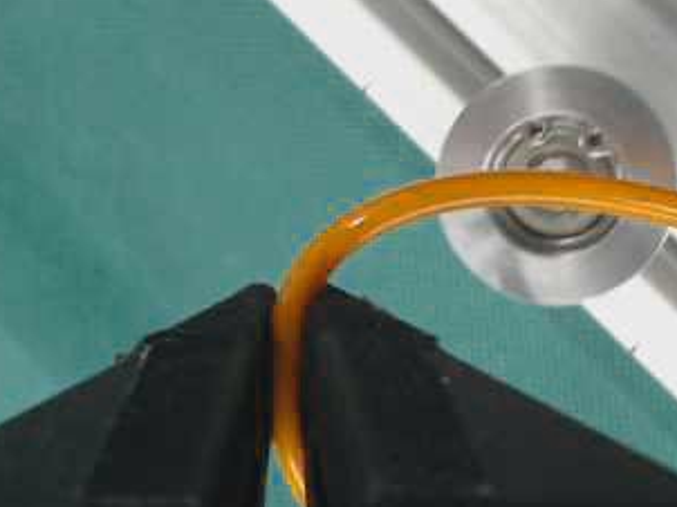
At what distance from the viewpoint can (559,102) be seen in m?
0.192

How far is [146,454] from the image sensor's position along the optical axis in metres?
0.092

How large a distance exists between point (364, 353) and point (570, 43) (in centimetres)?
12.5

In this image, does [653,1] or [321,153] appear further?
[321,153]

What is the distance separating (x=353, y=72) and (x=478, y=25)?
0.022 meters

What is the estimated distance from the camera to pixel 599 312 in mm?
240

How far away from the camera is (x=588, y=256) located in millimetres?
192

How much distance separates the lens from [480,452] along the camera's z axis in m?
0.094

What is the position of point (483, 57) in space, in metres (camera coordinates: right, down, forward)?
(0.024, -0.032, 0.241)

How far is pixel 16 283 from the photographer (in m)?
0.295

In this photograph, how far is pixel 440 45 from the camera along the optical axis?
0.242 meters

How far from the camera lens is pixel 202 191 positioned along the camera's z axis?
28.3 centimetres

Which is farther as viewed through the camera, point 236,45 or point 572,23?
point 236,45

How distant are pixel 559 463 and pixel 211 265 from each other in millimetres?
198

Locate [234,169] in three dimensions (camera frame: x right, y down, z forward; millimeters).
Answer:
(-20, -16, 281)

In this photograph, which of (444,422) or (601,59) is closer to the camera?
(444,422)

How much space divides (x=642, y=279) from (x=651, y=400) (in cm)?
3.9
